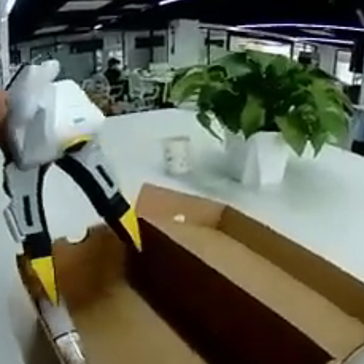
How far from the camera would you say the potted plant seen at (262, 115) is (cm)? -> 59.9 centimeters.
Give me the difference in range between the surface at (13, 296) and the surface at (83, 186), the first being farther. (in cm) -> 5.7 centimeters.
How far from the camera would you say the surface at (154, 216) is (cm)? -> 42.6 centimeters.
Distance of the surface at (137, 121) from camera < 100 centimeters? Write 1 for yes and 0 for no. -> 0
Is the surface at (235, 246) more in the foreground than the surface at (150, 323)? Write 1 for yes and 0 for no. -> 0
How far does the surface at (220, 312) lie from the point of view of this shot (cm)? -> 28.8 centimeters.
